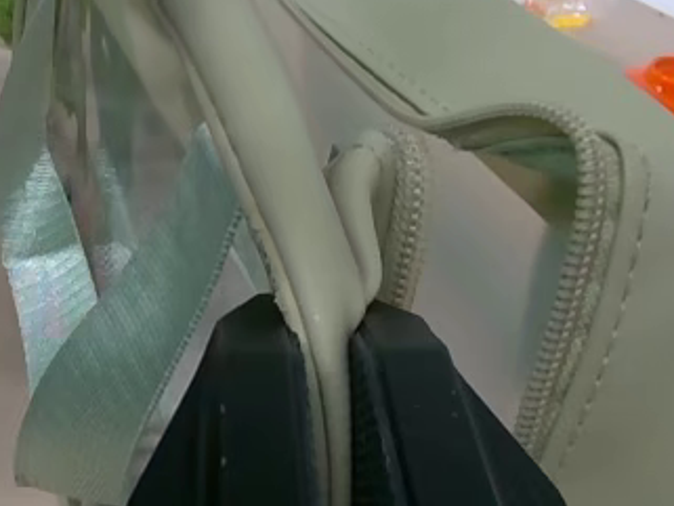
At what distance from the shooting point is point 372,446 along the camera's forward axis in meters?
0.072

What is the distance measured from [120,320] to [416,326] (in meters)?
0.062

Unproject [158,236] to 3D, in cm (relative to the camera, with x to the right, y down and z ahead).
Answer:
(-2.7, -0.2, 12.2)

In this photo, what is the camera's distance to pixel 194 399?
0.232 ft

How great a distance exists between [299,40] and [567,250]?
68mm

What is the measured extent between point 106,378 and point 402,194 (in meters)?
0.063

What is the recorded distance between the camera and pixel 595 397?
0.342 ft

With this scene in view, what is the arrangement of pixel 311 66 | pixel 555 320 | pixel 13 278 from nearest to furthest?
1. pixel 555 320
2. pixel 311 66
3. pixel 13 278

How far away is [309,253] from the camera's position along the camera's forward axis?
0.086 metres

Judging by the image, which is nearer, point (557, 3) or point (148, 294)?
point (148, 294)

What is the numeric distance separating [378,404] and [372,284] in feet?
0.063

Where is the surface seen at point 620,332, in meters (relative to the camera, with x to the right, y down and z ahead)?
(0.033, 0.009, 0.102)

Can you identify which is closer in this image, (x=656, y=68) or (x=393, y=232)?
(x=393, y=232)

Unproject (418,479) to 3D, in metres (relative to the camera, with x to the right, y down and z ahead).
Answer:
(0.006, 0.018, 0.067)

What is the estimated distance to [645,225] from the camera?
10.0cm

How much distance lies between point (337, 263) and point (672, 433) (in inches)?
2.08

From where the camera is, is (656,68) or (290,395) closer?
(290,395)

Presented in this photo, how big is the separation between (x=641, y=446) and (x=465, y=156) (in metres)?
0.043

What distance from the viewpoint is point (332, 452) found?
79 mm

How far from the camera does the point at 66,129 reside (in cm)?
21.0

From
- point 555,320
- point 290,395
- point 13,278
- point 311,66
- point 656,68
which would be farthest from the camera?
point 656,68

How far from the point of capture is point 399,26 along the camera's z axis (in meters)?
0.148

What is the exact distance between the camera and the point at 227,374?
72 millimetres
